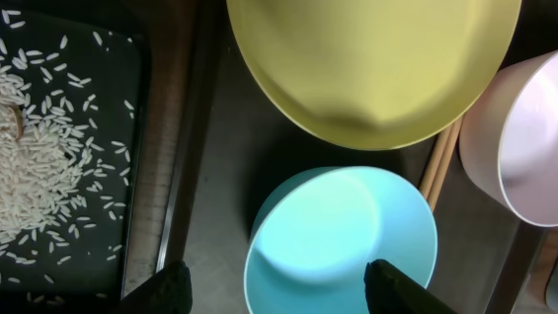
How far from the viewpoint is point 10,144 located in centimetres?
16.2

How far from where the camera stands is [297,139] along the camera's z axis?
0.209m

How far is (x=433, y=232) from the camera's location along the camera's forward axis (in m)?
0.195

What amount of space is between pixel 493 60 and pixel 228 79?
0.172 meters

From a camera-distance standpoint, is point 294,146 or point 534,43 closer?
point 294,146

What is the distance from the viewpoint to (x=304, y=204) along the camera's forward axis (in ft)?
0.707

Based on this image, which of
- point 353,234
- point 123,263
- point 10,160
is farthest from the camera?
point 353,234

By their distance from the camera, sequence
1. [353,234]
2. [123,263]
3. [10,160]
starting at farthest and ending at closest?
[353,234] → [123,263] → [10,160]

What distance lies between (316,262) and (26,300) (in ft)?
0.602

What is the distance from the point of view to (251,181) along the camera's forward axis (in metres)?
0.206

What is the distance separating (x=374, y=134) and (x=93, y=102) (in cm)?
17.0

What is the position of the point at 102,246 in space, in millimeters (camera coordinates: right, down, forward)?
(-107, 54, 191)

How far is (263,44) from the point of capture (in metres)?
0.187

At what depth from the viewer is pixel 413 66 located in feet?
0.709

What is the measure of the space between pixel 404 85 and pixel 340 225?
4.16 inches

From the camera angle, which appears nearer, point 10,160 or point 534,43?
point 10,160

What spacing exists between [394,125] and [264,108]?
8.9 cm

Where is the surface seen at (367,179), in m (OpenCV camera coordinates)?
(0.056, 0.014, 0.204)

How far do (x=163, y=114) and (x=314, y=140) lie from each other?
0.095 metres

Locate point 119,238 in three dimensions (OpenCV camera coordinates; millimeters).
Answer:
(-98, 50, 193)

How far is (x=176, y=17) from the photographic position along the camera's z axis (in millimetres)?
177

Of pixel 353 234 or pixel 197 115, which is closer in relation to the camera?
pixel 197 115

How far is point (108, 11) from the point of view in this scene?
167mm
